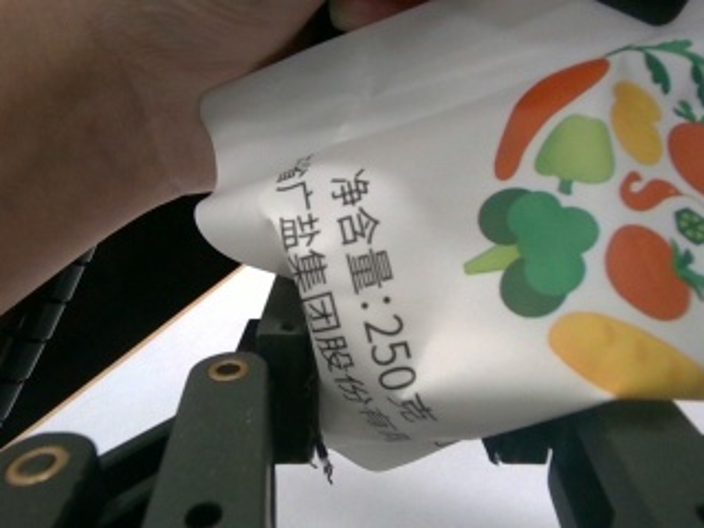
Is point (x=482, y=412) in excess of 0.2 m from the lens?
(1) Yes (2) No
(2) No
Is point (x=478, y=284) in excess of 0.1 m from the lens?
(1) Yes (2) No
(2) No
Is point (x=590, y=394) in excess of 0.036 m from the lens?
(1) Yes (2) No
(1) Yes
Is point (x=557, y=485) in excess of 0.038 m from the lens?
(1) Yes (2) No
(1) Yes
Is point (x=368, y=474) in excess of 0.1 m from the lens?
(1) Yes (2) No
(1) Yes
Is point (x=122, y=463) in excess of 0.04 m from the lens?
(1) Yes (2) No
(1) Yes
